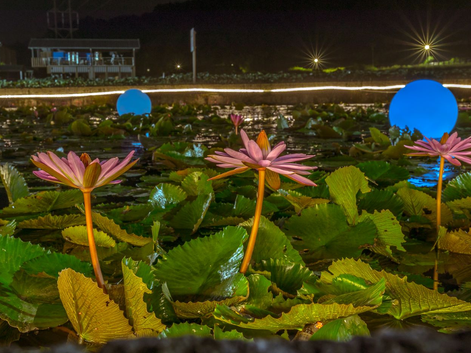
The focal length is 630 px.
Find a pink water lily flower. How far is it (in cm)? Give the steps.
Position in the image: (263, 161)
Edge pixels: (206, 158), (314, 169)
Size in the image = sqrt((314 - 206)^2 + (169 - 158)^2) = 109 px
Real size: about 15.7 cm
Distance from the camera = focal length * real size / size in the image = 630 * 15.7 / 109 = 90.7 cm
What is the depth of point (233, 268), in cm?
93.7
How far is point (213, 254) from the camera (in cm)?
94.8
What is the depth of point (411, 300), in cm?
91.8
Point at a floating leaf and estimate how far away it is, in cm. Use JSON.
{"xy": [402, 291], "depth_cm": 92.0}
